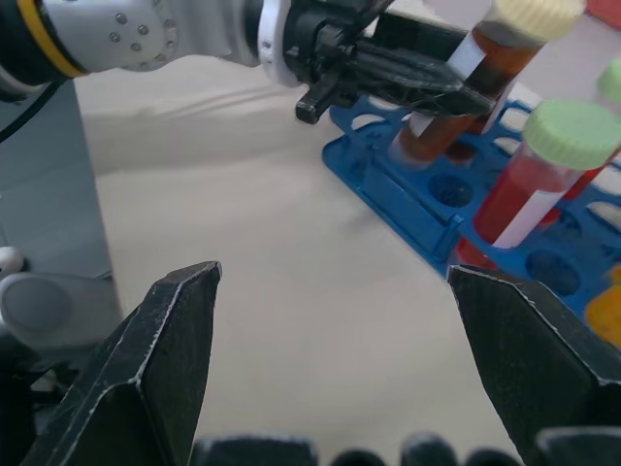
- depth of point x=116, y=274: 23 centimetres
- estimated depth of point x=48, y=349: 35 centimetres
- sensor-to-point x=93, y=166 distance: 27 centimetres
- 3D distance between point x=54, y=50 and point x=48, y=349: 27 centimetres
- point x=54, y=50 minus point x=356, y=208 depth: -6 centimetres
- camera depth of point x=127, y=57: 22 centimetres
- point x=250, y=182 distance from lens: 27 centimetres
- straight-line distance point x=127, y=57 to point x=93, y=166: 9 centimetres
